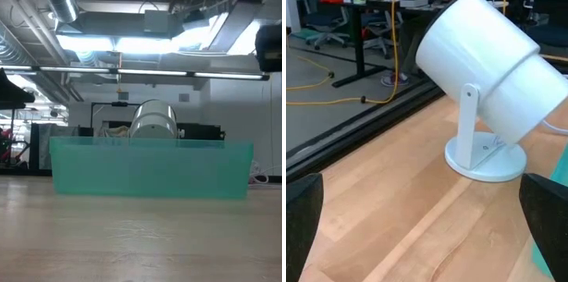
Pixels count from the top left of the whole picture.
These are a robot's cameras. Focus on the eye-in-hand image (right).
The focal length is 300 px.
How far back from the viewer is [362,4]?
2.02m

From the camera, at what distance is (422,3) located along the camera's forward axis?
1.94 m

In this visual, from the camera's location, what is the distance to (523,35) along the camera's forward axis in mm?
320

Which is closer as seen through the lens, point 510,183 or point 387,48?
point 510,183

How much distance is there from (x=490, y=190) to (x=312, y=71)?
268.6 cm

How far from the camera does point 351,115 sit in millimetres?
2024

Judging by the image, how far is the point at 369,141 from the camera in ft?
1.49

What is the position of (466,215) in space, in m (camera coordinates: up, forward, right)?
(-0.081, 0.331, 0.042)

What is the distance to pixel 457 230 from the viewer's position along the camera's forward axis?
313 millimetres

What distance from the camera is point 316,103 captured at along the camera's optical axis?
84.40 inches

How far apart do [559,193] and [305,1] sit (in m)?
3.97

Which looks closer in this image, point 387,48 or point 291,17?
point 387,48

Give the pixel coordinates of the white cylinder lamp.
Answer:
[491, 68]

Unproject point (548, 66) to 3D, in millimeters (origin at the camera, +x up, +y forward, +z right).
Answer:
(76, 319, 125)

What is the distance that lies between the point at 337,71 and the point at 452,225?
2.66 meters

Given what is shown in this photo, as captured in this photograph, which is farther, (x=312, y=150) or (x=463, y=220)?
(x=312, y=150)

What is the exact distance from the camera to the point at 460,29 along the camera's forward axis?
308 mm

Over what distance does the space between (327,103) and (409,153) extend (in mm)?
1890
